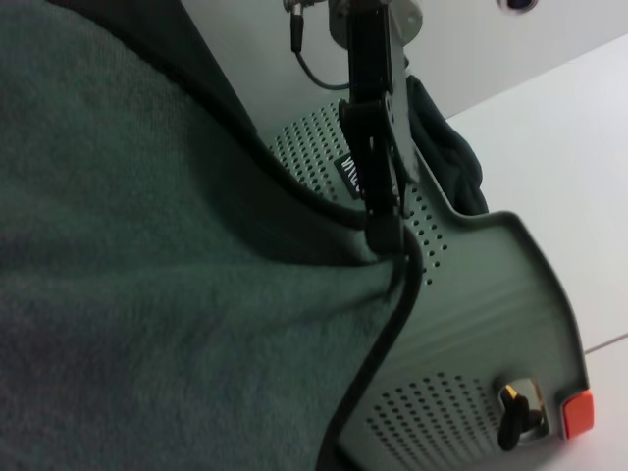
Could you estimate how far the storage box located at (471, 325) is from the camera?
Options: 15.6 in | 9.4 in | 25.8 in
15.6 in

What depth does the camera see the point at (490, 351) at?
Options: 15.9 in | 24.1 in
15.9 in

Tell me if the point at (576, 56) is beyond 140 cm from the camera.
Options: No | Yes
No

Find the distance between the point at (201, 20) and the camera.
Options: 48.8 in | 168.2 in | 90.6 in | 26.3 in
26.3 in

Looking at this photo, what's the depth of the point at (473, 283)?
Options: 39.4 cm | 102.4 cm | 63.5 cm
39.4 cm

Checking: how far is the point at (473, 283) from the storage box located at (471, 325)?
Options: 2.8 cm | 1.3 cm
2.8 cm

